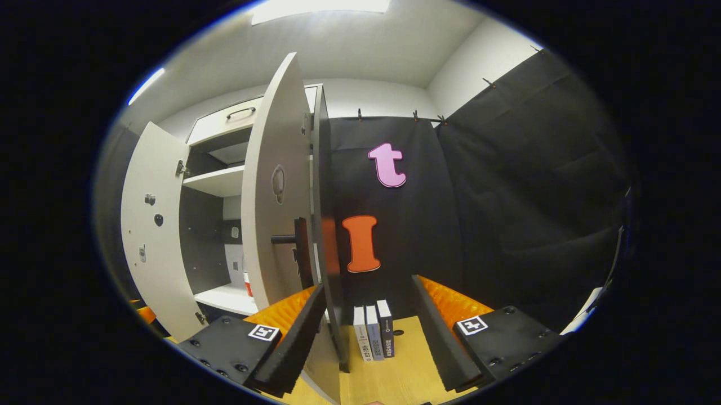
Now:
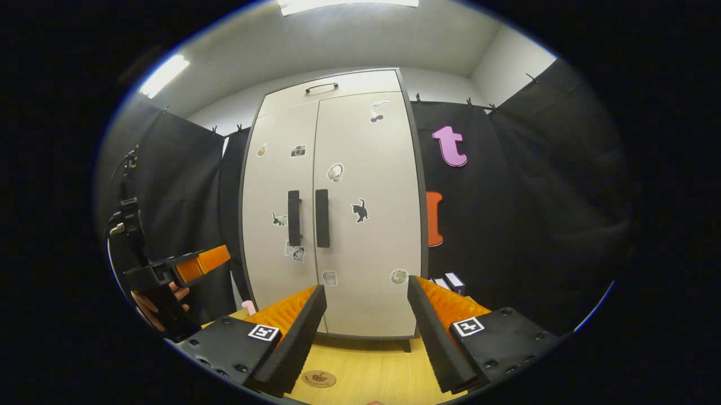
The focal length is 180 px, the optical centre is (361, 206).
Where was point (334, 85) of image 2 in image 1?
[252, 110]
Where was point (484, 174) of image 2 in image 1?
[424, 193]
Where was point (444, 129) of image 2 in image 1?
[382, 147]
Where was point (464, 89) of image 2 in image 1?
[417, 100]
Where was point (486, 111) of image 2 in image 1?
[434, 124]
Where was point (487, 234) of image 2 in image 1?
[429, 255]
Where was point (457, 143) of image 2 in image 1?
[396, 161]
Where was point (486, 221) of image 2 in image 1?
[428, 242]
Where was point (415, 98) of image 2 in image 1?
[357, 113]
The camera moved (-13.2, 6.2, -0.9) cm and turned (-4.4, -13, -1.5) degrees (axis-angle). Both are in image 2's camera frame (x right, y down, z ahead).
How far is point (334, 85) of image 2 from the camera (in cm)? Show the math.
Same point in image 1: (252, 110)
Lens distortion: too large to triangulate
Depth by eye ≈ 43.2 cm
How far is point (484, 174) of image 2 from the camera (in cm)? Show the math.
Same point in image 1: (424, 193)
Lens distortion: too large to triangulate
Depth by eye ≈ 74.7 cm
